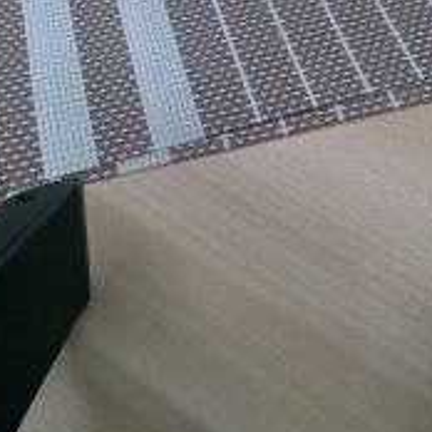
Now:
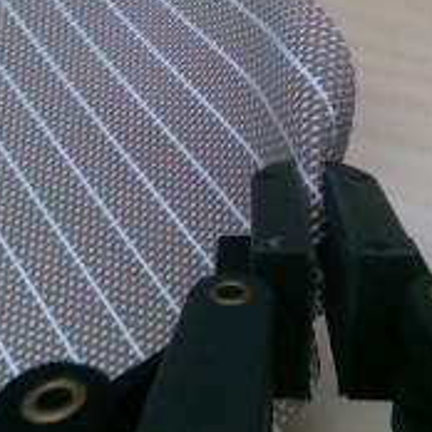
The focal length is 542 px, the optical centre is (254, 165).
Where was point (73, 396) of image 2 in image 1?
on the gripper
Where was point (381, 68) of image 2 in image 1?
out of view
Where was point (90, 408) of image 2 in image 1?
on the gripper
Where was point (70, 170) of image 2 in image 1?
out of view
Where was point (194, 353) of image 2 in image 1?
on the gripper
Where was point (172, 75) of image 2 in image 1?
out of view
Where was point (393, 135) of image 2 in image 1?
out of view
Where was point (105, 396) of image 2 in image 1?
on the gripper
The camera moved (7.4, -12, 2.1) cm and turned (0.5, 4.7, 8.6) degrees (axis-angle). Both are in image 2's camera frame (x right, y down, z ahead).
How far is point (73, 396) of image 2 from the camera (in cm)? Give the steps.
Match in image 1: it moves with the camera, so can't triangulate
Depth ≈ 5.8 cm
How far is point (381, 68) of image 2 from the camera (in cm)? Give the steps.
Match in image 1: out of view, so can't triangulate
Depth ≈ 17.9 cm
